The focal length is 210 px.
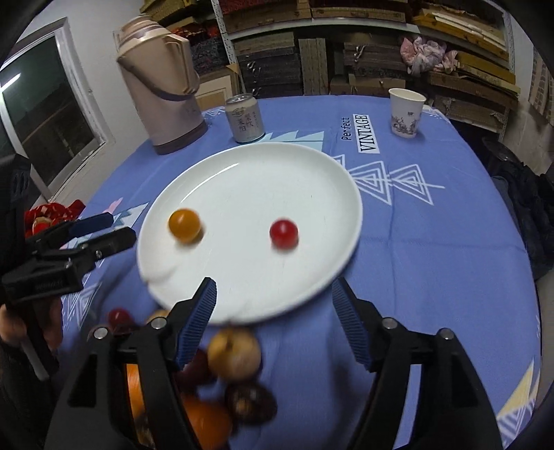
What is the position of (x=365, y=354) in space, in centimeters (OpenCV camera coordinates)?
(3.5, 4.8, 6.5)

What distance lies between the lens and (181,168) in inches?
15.09

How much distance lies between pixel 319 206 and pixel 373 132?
0.760 ft

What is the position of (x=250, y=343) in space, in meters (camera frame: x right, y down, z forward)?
(-0.017, 0.083, 0.137)

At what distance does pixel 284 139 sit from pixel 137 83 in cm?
36.0

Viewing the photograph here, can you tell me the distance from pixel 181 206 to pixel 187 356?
0.804ft

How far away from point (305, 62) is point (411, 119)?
3.531 ft

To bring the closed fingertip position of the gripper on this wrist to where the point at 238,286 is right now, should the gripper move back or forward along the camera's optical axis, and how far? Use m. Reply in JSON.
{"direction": "forward", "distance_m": 0.063}

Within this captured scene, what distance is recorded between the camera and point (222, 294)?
7.46 inches

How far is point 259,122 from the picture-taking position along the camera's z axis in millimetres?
374

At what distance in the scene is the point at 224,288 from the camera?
0.634 ft

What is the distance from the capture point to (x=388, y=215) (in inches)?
8.58

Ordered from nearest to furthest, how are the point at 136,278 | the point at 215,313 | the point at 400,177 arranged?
the point at 215,313 → the point at 136,278 → the point at 400,177

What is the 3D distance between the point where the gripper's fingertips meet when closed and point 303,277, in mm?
59

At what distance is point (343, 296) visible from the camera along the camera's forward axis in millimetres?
98

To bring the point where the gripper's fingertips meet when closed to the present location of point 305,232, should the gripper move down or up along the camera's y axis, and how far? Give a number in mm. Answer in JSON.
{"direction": "up", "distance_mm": 32}

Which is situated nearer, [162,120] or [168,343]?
[168,343]

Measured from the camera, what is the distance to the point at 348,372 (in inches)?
5.12

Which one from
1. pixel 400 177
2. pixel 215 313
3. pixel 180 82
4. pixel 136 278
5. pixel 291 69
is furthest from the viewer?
pixel 291 69

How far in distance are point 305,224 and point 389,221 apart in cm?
9.6

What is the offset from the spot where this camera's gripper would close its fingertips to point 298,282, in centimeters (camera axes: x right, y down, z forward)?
(2.1, 1.0, 4.9)

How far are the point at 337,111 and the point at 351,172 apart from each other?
0.244m

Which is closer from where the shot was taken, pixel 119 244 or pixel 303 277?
pixel 119 244

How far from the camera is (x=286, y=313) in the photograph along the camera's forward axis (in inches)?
6.87

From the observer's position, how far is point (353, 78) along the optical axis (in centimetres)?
95.6

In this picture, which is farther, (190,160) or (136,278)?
(190,160)

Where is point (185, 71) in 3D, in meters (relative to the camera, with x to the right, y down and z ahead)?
(-0.199, -0.353, 0.351)
